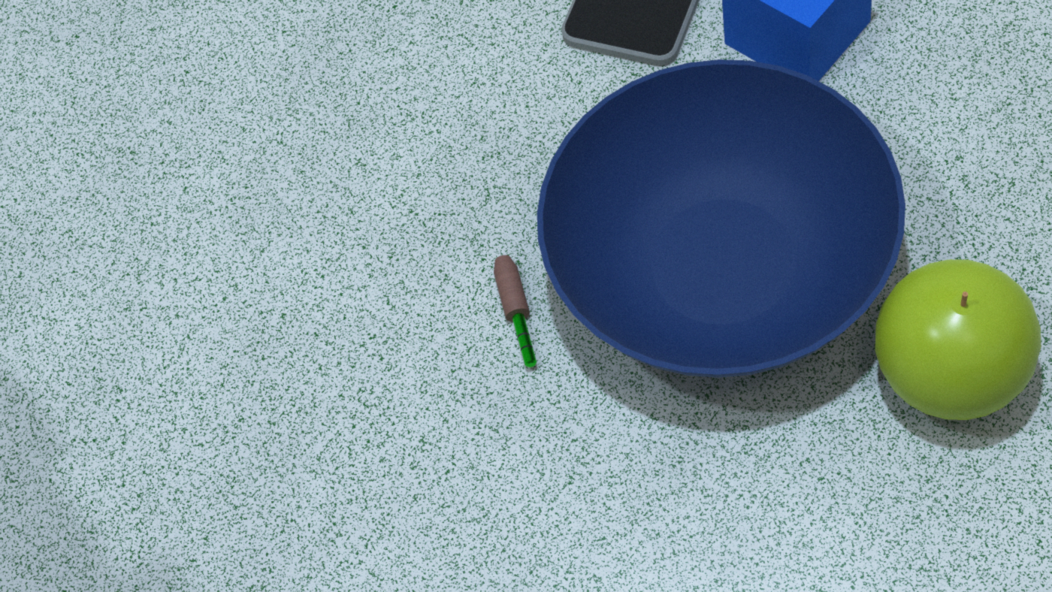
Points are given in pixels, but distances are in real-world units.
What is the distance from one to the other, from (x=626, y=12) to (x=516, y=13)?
0.215ft

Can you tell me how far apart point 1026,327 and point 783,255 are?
14.2cm

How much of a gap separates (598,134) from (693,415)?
0.505ft

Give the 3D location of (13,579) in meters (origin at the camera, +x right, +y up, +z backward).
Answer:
(-0.258, -0.143, -0.858)

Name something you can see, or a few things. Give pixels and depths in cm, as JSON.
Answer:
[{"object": "bowl", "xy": [720, 217], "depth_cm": 89.6}]

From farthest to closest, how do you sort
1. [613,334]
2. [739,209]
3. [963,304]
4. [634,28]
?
1. [634,28]
2. [739,209]
3. [613,334]
4. [963,304]

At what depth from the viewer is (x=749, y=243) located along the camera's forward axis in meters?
0.886

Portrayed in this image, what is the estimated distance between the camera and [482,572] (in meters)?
0.825

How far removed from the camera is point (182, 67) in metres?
0.999

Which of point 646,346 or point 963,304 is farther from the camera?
point 646,346

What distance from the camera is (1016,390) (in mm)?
790

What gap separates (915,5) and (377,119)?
0.306 metres

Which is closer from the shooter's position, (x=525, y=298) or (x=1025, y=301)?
(x=1025, y=301)

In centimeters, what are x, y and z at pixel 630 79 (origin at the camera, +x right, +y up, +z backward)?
(5.8, 12.1, -95.1)

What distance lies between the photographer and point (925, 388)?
78.7 cm

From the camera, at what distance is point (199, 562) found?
2.784ft

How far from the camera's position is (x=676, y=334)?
0.864 meters

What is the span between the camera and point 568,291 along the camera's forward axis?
84.1 cm
